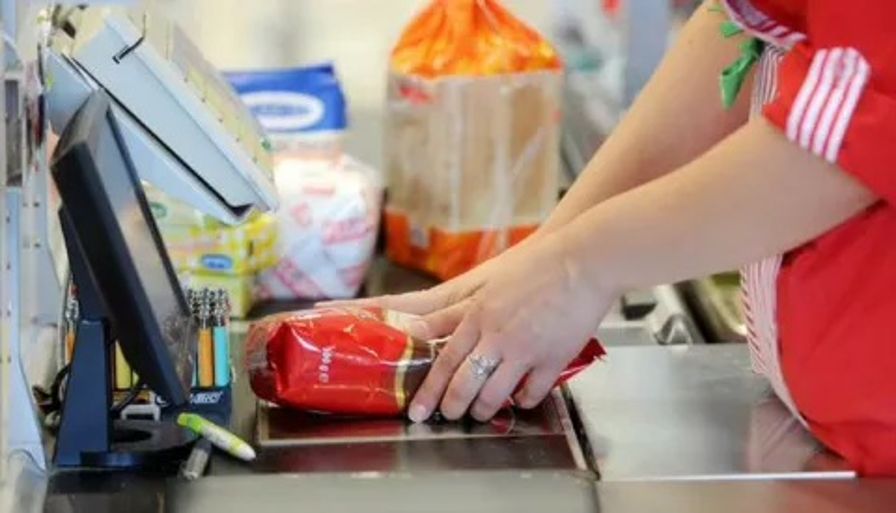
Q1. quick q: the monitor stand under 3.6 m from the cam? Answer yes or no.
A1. Yes.

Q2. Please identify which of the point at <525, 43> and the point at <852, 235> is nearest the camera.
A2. The point at <852, 235>.

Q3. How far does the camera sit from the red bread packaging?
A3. Around 1.95 m.

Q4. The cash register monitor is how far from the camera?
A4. Around 1.71 m.

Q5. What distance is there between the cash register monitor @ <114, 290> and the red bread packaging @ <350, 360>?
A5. Around 0.29 m.

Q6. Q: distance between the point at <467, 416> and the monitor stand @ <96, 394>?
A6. Around 0.31 m.

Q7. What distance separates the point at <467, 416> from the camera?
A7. Around 1.97 m.

